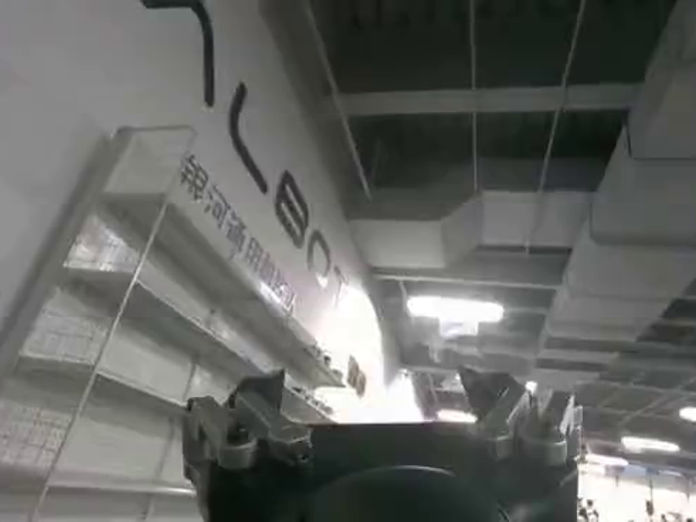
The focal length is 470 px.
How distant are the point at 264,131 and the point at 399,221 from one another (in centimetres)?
205.3

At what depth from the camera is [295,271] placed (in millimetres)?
3819

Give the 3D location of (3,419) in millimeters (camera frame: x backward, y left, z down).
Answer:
(-1413, 1043, 478)

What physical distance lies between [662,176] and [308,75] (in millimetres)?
2800

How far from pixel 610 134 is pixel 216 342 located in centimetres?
382.0

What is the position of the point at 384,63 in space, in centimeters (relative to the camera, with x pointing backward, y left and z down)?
(-409.9, -32.1, -171.5)

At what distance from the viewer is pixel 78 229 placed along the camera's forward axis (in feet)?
5.391

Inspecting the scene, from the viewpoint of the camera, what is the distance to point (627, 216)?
387.9 centimetres

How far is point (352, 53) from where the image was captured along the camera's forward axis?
4.271 m

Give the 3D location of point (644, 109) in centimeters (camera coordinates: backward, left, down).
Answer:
(-314.5, -201.2, -102.3)

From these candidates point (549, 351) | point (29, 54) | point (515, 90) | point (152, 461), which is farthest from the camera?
point (549, 351)

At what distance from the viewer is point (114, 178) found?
1728 mm

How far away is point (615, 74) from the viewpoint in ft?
11.106

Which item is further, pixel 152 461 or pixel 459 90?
pixel 459 90

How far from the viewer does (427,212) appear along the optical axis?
4789 mm

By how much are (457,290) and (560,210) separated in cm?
216.2

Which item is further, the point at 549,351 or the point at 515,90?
the point at 549,351

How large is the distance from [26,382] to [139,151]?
3.107 feet

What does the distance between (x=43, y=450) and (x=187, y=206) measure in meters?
1.273

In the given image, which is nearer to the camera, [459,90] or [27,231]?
[27,231]

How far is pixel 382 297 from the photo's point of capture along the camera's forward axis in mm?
6858

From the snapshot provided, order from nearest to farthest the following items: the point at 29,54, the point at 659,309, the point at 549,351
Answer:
the point at 29,54 → the point at 659,309 → the point at 549,351

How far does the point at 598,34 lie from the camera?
3.539 m
